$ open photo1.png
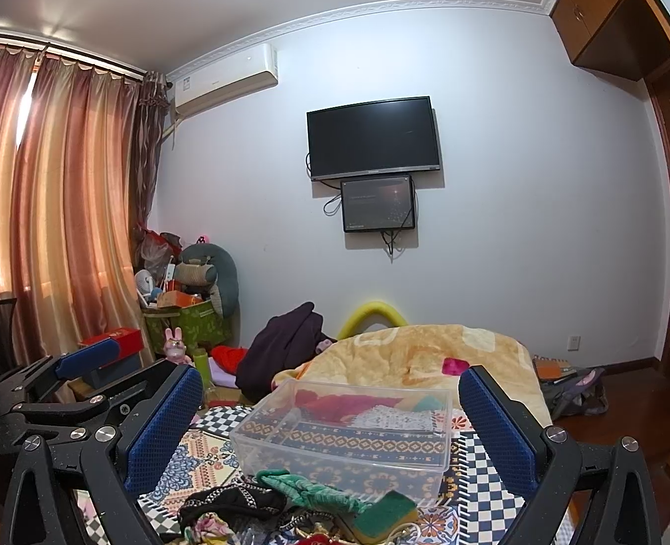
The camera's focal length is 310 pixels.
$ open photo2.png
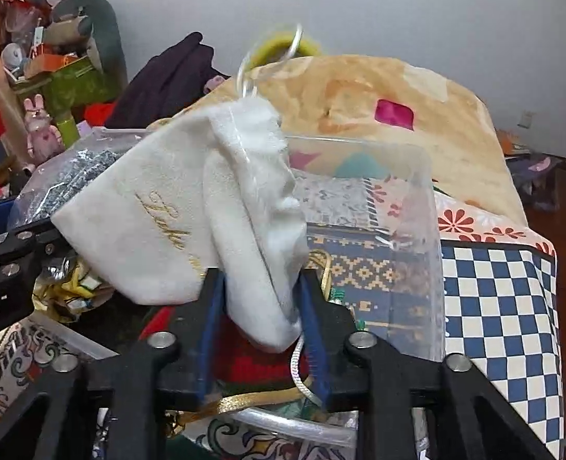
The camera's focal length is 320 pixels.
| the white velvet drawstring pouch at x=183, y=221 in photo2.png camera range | 124 millimeters. |
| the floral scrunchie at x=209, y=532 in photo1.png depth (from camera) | 184 millimeters. |
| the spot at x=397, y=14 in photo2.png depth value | 1105 millimeters. |
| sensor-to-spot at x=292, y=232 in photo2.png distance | 114 millimeters. |
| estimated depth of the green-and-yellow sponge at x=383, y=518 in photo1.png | 226 millimeters. |
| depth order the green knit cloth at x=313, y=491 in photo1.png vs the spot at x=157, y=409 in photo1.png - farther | The green knit cloth at x=313, y=491 in photo1.png. |
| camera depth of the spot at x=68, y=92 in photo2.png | 1174 millimeters. |
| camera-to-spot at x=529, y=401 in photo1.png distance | 619 millimeters. |
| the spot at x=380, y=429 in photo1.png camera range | 420 millimeters. |
